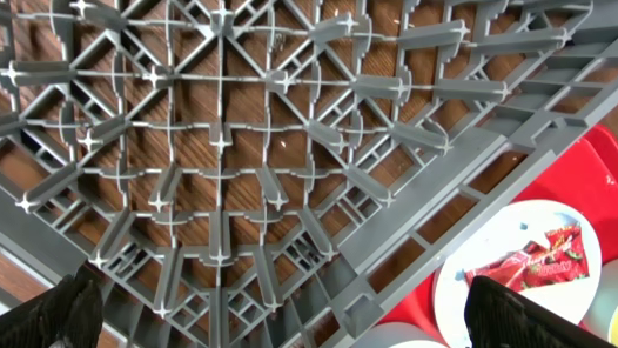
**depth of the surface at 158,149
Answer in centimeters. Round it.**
30 cm

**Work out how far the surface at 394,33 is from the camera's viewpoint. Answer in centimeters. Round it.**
32 cm

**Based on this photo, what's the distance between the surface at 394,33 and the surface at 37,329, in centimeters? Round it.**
31 cm

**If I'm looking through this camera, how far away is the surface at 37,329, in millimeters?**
70 mm

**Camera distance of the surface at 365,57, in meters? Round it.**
0.31 m

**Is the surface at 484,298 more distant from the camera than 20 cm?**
No

